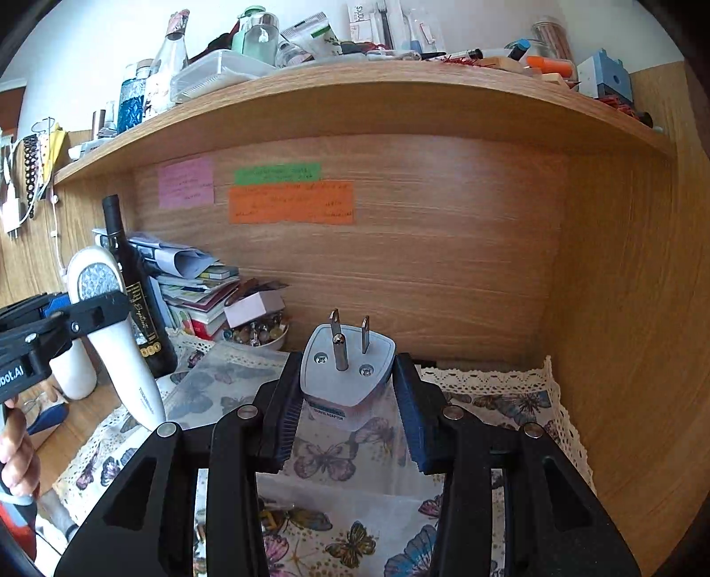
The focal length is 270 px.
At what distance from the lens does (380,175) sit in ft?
1.11

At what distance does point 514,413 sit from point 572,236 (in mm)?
251

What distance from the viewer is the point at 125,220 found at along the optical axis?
42.2 centimetres

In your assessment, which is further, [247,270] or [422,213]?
[247,270]

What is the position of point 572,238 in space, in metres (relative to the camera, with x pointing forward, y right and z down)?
(0.273, 0.302, -0.076)

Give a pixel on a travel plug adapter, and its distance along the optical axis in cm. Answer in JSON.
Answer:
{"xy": [349, 373], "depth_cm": 10.1}

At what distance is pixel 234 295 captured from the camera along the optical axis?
380 mm

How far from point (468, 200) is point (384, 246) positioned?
0.14 metres

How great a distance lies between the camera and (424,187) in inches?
13.15

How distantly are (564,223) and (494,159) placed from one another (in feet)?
0.46

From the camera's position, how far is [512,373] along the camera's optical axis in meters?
0.33

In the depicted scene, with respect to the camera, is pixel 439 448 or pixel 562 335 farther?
pixel 562 335

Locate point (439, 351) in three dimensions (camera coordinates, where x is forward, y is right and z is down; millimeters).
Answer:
(428, 150, 93)

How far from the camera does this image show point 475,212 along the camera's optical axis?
331 millimetres

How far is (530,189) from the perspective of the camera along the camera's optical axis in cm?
29.4

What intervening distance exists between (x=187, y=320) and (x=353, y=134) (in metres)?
0.36

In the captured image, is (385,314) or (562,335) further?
(385,314)

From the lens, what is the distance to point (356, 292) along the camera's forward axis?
419 millimetres
